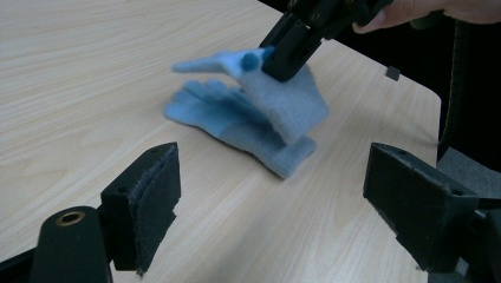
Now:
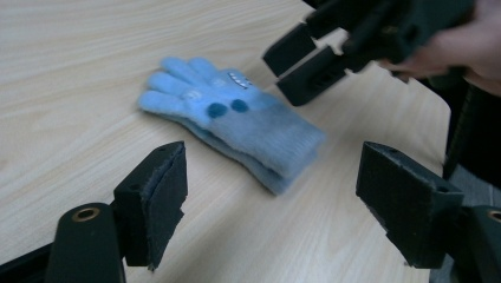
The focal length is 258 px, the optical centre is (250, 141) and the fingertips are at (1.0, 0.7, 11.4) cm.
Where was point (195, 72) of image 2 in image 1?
[208, 89]
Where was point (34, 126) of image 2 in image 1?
[82, 142]
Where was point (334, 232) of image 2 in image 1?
[340, 211]
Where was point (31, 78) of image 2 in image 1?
[74, 105]
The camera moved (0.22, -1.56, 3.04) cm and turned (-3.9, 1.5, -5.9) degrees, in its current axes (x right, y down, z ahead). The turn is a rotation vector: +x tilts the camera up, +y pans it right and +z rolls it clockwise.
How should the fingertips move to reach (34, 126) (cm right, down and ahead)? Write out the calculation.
Same point in image 1: (82, 142)
Lens distortion: small
Without the rotation = (82, 142) rotated by (3.9, -1.5, 5.9) degrees = (73, 106)
Disparity in x = 73 - 34 = 39 px
Pixels from centre = 73 - 250 = -177 px
Depth = (focal length * move right - pixels from centre * move ahead) / disparity = (258 * 0.22 - (-177) * 3.04) / 39 = (56.76 - (-538.08)) / 39 = 594.84 / 39 = 15.3 cm
Right of the camera: about -13.0 cm
Down from the camera: about -0.9 cm
From the fingertips = (right, down, depth) - fingertips = (-13.0, -0.9, 15.3) - (1.0, 0.7, 11.4) = (-14.0, -1.6, 3.9) cm
Between the fingers? no
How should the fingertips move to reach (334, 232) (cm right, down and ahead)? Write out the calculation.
Same point in image 1: (340, 211)
Lens distortion: small
Without the rotation = (340, 211) rotated by (3.9, -1.5, 5.9) degrees = (324, 200)
Disparity in y = 200 - 232 = -32 px
Pixels from centre = 200 - 141 = 59 px
Depth = (focal length * move down - pixels from centre * move ahead) / disparity = (258 * (-1.56) - 59 * 3.04) / (-32) = (-402.48 - 179.36) / (-32) = -581.84 / (-32) = 18.2 cm
Right of the camera = (x - centre x) * depth / focal length = (334 - 250) * 18.2 / 258 = 5.9 cm
Down from the camera = (y - centre y) * depth / focal length = (232 - 141) * 18.2 / 258 = 6.4 cm
From the fingertips = (right, down, depth) - fingertips = (5.9, 6.4, 18.2) - (1.0, 0.7, 11.4) = (4.9, 5.7, 6.8) cm
Between the fingers? no
